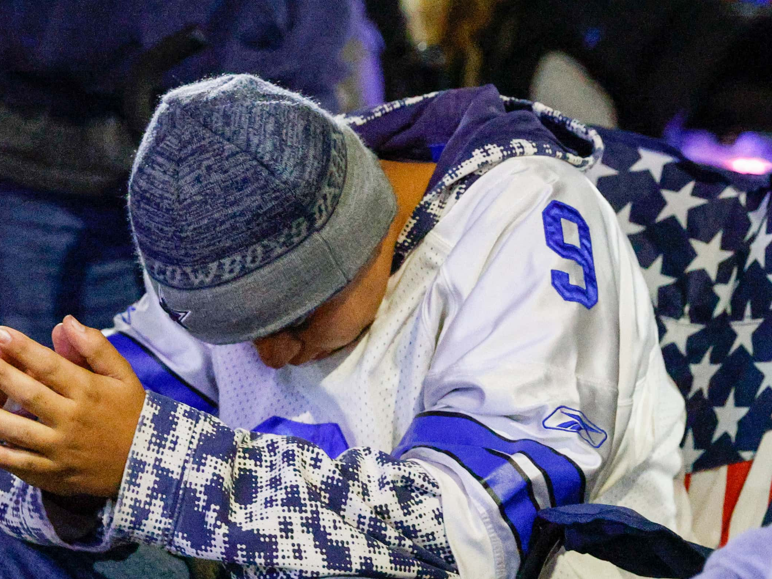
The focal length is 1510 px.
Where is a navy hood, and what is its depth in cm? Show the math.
Location: (468, 140)
Endpoints: (370, 148), (595, 130)
Span in the image = sqrt((595 - 370)^2 + (148 - 130)^2) = 226 px
Physical span: about 21.0 cm
Depth = focal length * physical span / span in the image = 1510 * 21.0 / 226 = 140.3 cm
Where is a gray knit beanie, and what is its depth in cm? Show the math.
Location: (252, 206)
Endpoints: (240, 76), (264, 334)
Span in the image = sqrt((264 - 240)^2 + (334 - 76)^2) = 259 px
Physical span: about 20.9 cm
Depth = focal length * physical span / span in the image = 1510 * 20.9 / 259 = 121.8 cm
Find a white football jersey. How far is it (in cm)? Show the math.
Location: (479, 383)
Endpoints: (107, 333), (681, 408)
Span in the image = sqrt((681 - 107)^2 + (408 - 333)^2) = 579 px
Physical span: about 49.2 cm
Depth = focal length * physical span / span in the image = 1510 * 49.2 / 579 = 128.3 cm
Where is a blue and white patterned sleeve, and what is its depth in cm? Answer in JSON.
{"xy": [253, 502], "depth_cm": 116.1}
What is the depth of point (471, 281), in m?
1.286
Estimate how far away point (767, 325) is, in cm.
146.2
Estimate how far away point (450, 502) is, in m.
1.160
